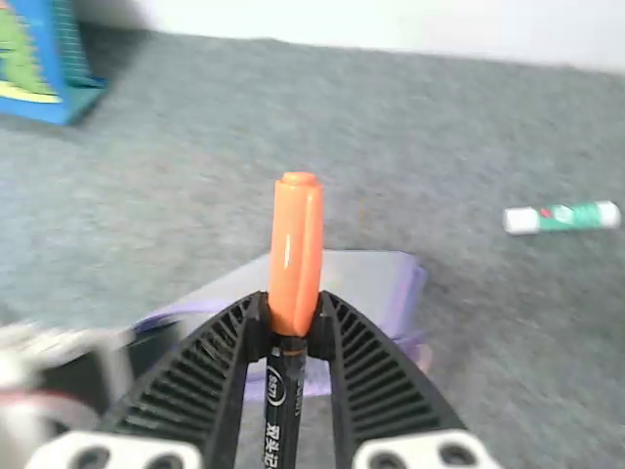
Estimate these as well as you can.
what is distance between the point at (280, 292) and the orange cap located at (298, 244)

0.6 inches

From where this photo was taken, how far away is the point at (595, 336)?
[A] 13.0 inches
[B] 28.0 inches

[A] 13.0 inches

At what distance from the camera does the blue box located at (40, 59) appear?
[A] 19.3 inches
[B] 10.4 inches

[A] 19.3 inches

Quick one: depth of the orange cap located at (298, 244)?
[A] 22.1 inches
[B] 10.1 inches
[C] 4.6 inches

[C] 4.6 inches

